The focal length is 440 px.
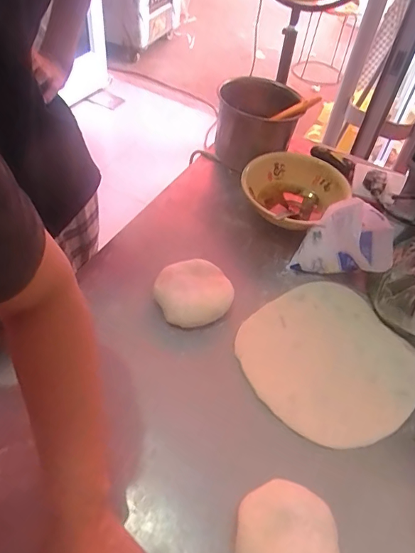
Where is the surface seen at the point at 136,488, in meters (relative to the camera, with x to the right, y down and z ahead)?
(-0.072, 0.215, 0.443)

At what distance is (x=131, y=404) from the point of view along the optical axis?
494 mm

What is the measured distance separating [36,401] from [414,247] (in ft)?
1.671

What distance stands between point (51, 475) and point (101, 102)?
2.597 metres

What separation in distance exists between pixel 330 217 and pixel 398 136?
0.509 m

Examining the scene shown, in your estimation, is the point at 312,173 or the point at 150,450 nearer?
the point at 150,450

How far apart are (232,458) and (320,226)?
0.342m

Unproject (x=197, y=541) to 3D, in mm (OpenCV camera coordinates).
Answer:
(-9, 256, 422)

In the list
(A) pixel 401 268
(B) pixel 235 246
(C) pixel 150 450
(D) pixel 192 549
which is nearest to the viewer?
(D) pixel 192 549

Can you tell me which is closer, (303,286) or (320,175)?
(303,286)

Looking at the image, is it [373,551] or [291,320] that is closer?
[373,551]

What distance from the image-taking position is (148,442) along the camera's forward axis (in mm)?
474

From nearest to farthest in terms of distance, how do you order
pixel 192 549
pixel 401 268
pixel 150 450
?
pixel 192 549 → pixel 150 450 → pixel 401 268

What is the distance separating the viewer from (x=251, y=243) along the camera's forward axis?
0.702 meters

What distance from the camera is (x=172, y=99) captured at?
8.071 feet

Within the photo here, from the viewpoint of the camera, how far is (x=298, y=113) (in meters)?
0.730

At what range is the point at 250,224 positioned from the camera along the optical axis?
71.1 cm

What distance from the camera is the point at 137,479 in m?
0.450

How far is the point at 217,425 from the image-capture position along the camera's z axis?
1.664ft

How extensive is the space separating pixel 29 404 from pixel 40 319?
7.6cm

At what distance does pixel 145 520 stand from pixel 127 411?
111 millimetres

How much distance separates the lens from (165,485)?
45.2 centimetres

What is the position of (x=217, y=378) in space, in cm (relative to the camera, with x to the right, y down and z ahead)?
(1.3, 13.9, 59.4)
